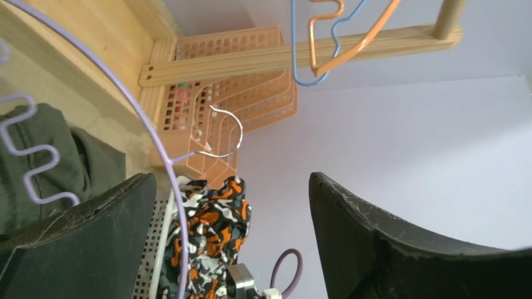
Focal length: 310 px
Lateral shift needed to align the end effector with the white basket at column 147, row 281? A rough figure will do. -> left: 153 mm
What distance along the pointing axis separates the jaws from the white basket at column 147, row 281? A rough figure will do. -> around 72 mm
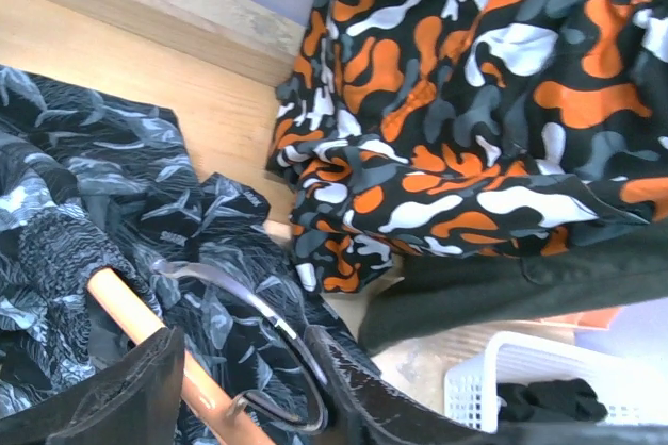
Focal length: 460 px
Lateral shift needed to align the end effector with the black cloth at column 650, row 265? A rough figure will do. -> right: 253 mm
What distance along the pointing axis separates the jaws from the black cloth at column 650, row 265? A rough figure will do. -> around 111 mm
